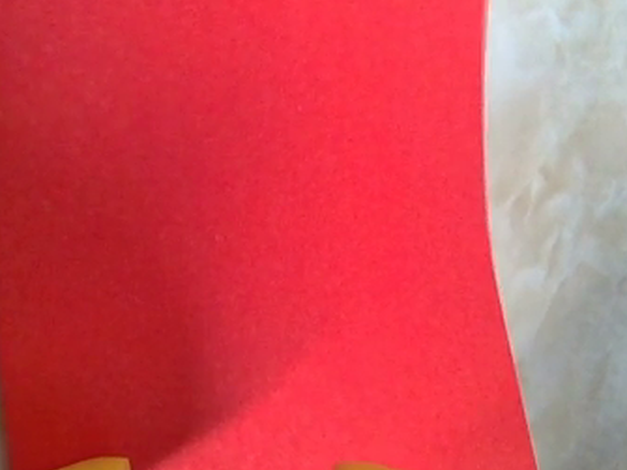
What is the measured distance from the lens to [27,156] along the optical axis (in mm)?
75

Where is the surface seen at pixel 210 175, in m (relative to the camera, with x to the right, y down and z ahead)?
(-0.013, -0.008, 0.094)

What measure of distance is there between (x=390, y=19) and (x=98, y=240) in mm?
58

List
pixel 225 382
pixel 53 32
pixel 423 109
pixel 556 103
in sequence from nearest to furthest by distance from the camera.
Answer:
1. pixel 53 32
2. pixel 225 382
3. pixel 423 109
4. pixel 556 103

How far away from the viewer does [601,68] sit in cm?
18.0

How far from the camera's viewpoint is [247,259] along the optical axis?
0.101 meters

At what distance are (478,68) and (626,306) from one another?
11.5cm

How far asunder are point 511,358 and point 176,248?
0.095 meters

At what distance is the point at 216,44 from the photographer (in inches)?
3.58

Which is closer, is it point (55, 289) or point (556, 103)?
point (55, 289)

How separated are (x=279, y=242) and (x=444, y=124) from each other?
0.041m

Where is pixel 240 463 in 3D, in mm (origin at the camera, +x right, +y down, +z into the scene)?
(-11, 33, 106)

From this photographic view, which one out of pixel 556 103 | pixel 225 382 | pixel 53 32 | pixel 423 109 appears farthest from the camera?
pixel 556 103

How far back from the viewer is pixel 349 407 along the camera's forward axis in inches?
4.81

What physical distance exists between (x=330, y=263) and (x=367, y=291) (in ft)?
0.036

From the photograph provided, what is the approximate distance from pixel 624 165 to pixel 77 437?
16.2 centimetres

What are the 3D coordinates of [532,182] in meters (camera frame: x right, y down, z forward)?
(0.046, -0.011, 0.164)

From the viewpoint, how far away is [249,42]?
3.73 inches

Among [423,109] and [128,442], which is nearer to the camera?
[128,442]

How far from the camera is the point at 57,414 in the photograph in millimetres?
83

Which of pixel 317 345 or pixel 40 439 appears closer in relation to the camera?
pixel 40 439

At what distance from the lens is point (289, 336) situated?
0.109 meters

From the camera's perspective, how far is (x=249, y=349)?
104 mm
